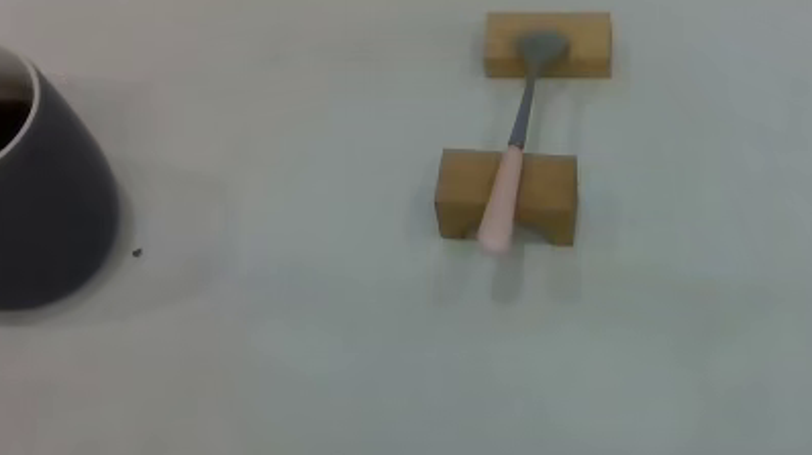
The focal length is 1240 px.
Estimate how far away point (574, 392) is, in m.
0.537
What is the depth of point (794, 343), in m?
0.551
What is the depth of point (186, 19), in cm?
64.5
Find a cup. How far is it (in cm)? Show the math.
Pixel: (19, 200)
Opposite edges: (29, 64), (29, 309)
Apparent size = 309 - 64 = 245 px
Real size ≈ 10.6 cm
Depth = focal length * real size / apparent size = 1240 * 10.6 / 245 = 53.6 cm
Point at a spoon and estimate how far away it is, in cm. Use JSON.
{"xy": [509, 162], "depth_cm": 57.2}
